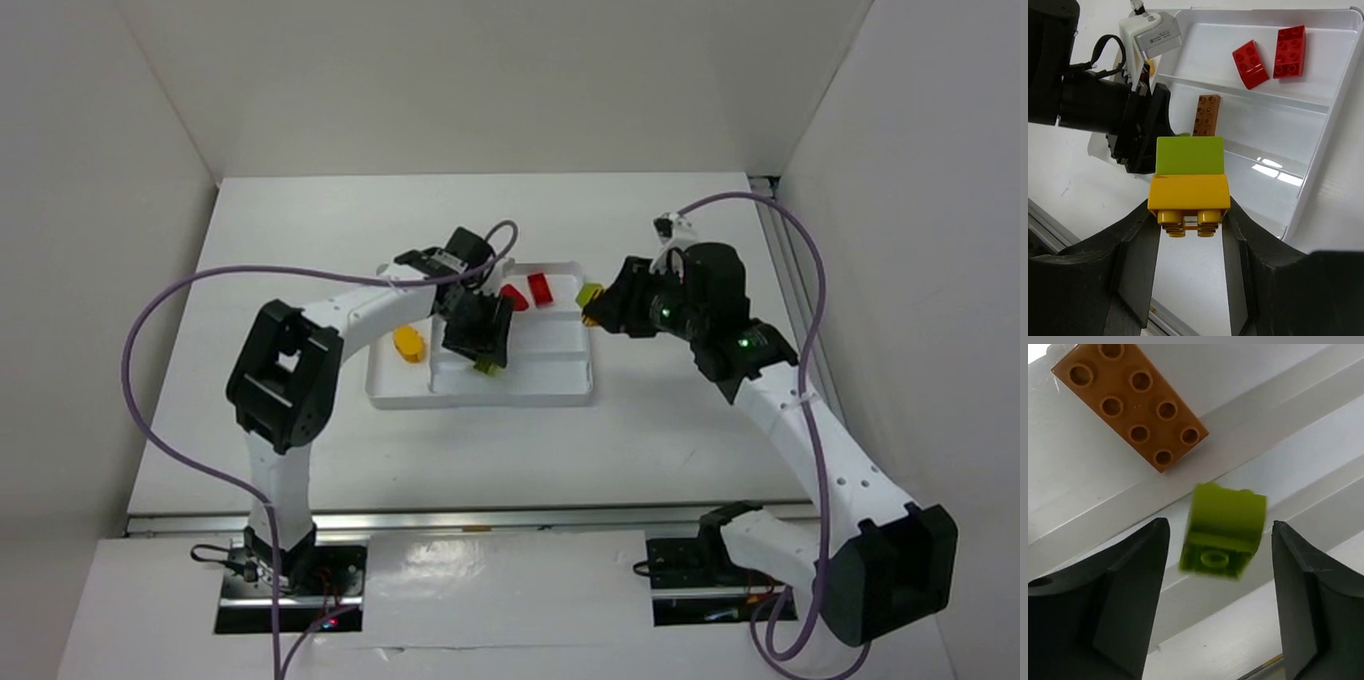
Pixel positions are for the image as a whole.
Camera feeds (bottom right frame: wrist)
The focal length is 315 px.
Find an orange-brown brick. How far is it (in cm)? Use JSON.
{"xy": [1131, 393], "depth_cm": 13.0}
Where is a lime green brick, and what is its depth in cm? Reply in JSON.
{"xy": [1223, 530], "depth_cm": 13.6}
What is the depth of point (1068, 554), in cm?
14.4
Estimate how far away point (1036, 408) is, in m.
0.130
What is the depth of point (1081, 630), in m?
0.066
